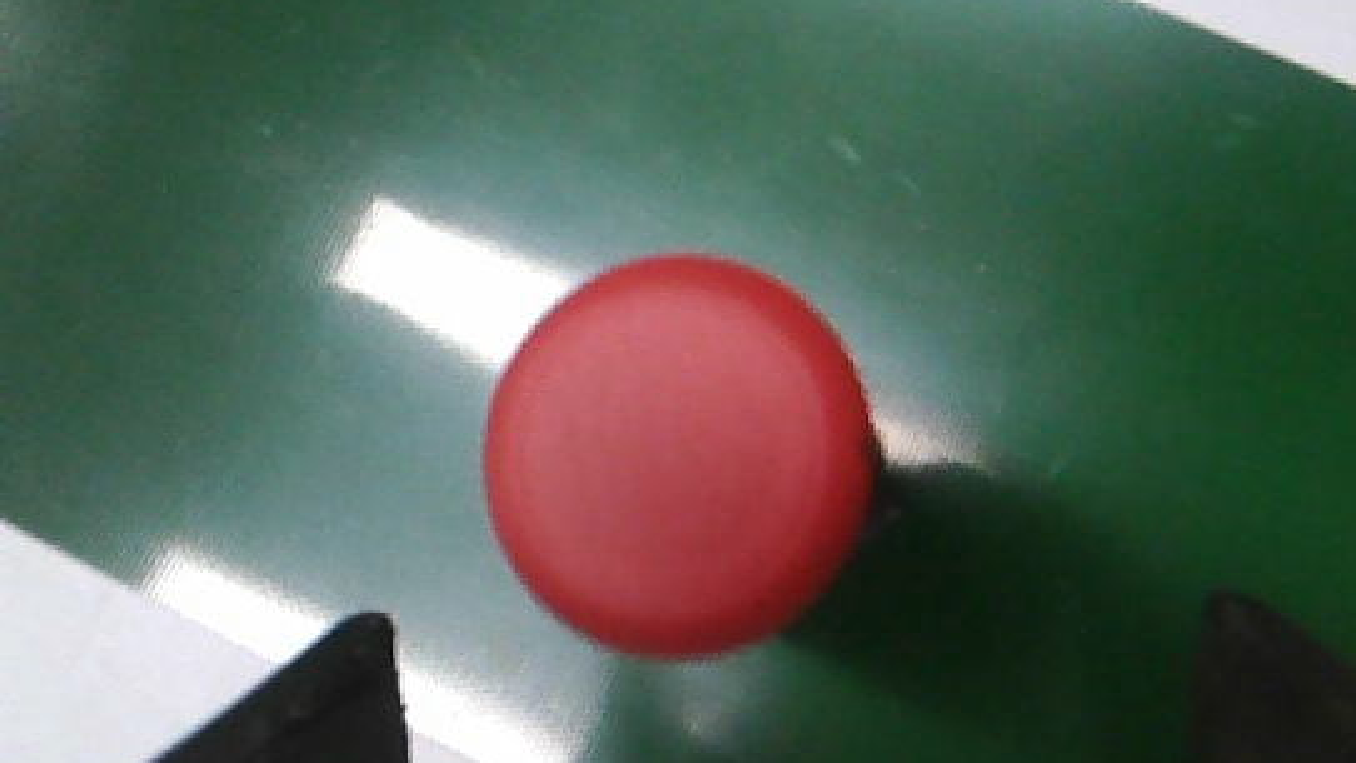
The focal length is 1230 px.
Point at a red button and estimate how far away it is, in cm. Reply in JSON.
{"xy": [681, 456], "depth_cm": 9.2}
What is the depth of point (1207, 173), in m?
0.191
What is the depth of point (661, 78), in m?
0.199
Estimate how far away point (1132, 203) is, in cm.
19.1
